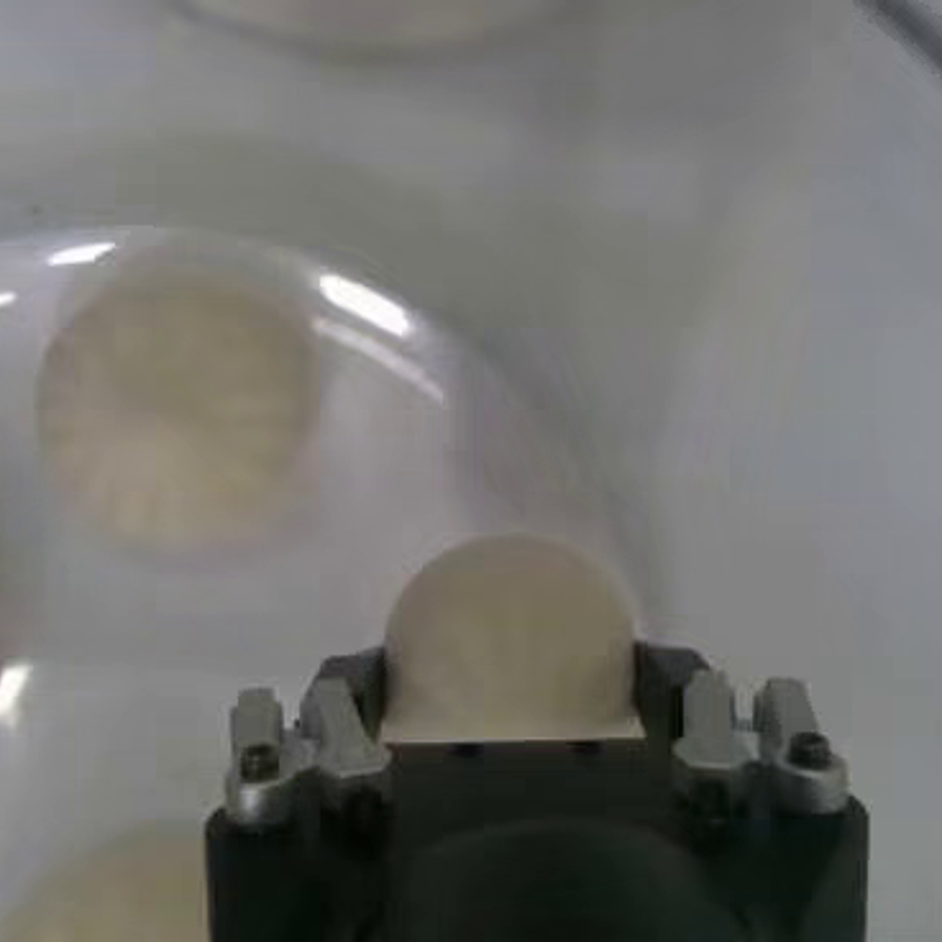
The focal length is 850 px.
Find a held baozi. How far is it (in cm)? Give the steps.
Location: (510, 636)
Endpoints: (385, 638), (633, 638)
Size in pixels = 633 - 385 = 248 px
True size ≈ 6.7 cm
Distance = focal length × true size / size in pixels = 850 × 6.7 / 248 = 23.0 cm
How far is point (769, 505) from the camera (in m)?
0.333
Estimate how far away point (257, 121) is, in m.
0.298
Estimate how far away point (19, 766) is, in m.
0.260
